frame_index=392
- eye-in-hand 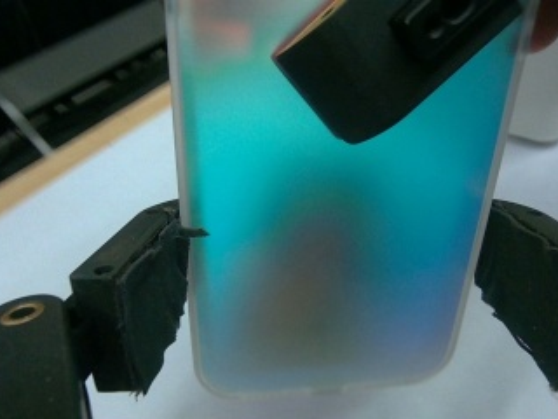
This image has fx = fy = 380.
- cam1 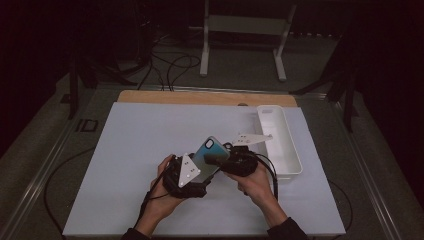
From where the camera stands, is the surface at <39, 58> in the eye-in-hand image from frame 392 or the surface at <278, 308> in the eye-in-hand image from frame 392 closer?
the surface at <278, 308> in the eye-in-hand image from frame 392
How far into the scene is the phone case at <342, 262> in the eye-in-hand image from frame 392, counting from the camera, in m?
0.089 m
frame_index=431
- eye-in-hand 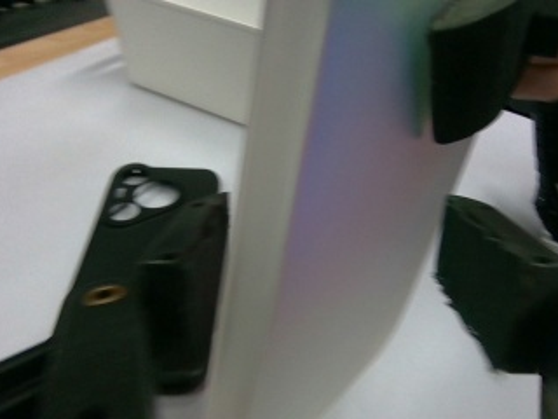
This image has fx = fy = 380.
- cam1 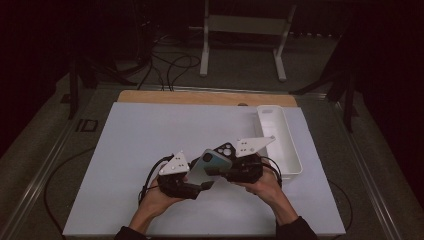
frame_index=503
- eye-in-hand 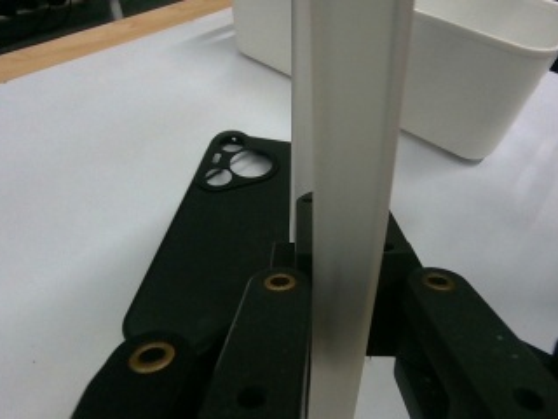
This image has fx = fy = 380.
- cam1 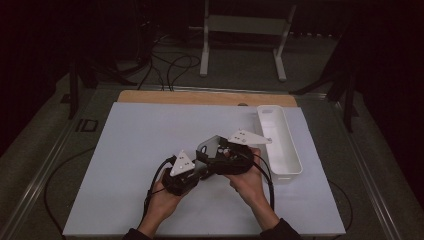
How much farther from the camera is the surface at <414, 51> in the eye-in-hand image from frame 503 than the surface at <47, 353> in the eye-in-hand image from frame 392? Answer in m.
0.199 m
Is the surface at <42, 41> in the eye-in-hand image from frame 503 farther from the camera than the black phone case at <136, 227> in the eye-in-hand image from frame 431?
yes
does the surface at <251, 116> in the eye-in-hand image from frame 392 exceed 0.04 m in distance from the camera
yes
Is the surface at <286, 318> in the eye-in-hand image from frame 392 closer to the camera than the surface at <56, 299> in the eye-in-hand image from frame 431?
yes
